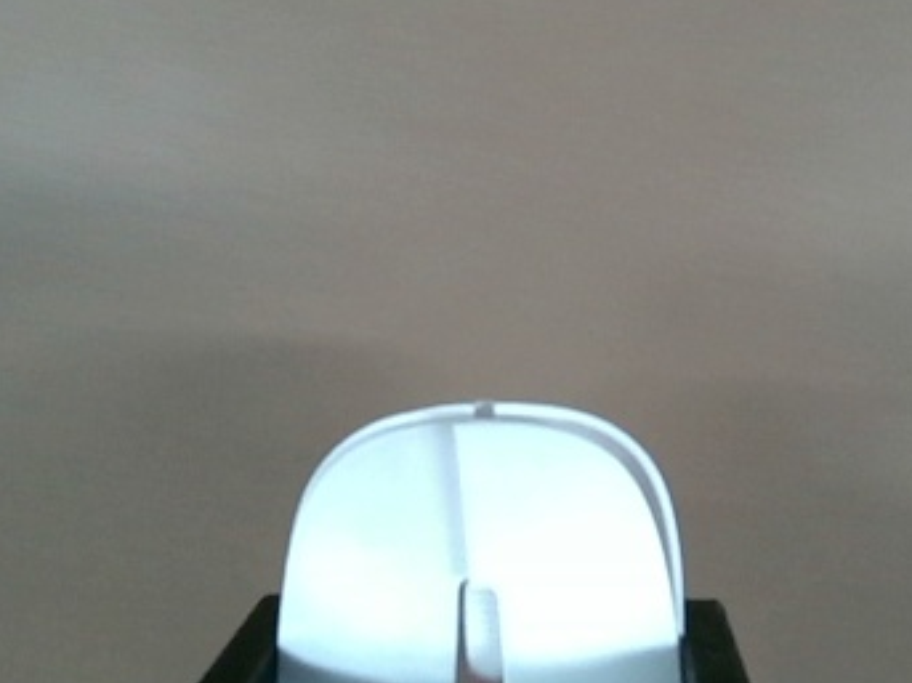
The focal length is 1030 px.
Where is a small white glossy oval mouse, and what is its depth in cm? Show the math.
Pixel: (485, 671)
Edges: (283, 664), (680, 660)
Apparent size = √((680 - 283)² + (664 - 660)²) = 397 px
Physical size ≈ 5.2 cm
Depth = focal length · physical size / apparent size = 1030 · 5.2 / 397 = 13.5 cm
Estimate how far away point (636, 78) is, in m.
0.248
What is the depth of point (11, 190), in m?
0.255
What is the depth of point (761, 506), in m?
0.256
